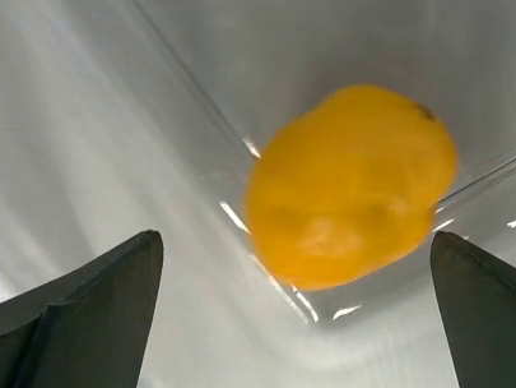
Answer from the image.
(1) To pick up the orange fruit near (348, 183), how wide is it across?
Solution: 8.6 centimetres.
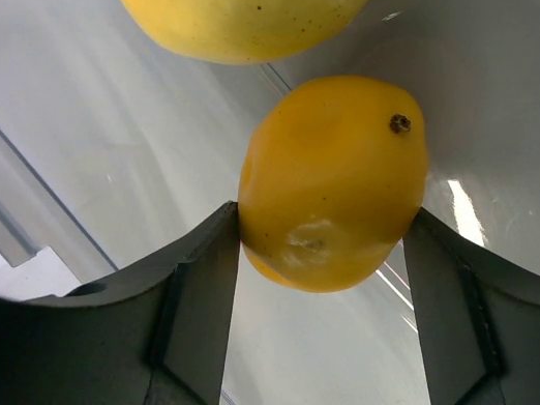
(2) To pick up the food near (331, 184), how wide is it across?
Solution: 5.4 centimetres.
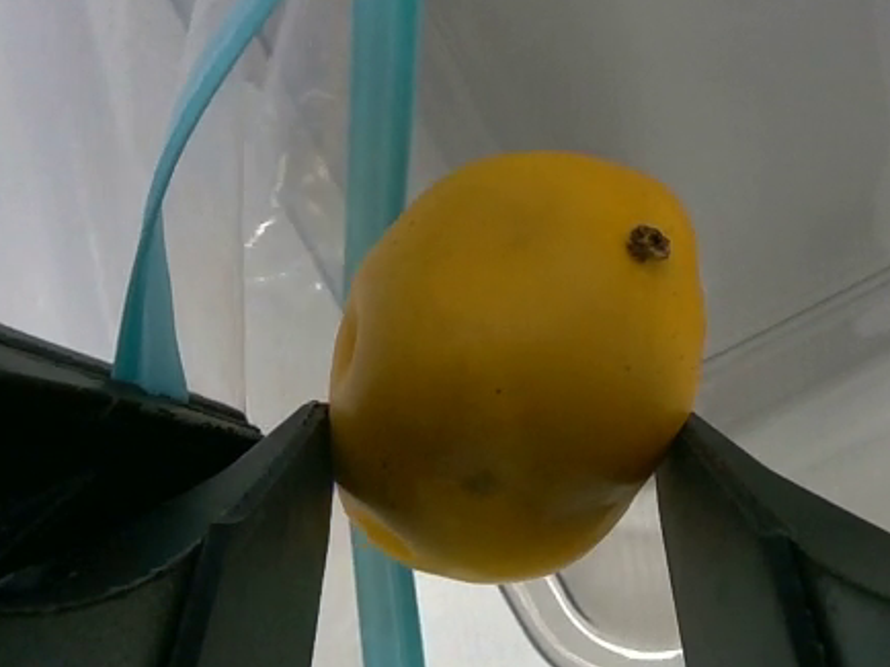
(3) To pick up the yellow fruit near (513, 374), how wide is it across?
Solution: 5.6 centimetres.
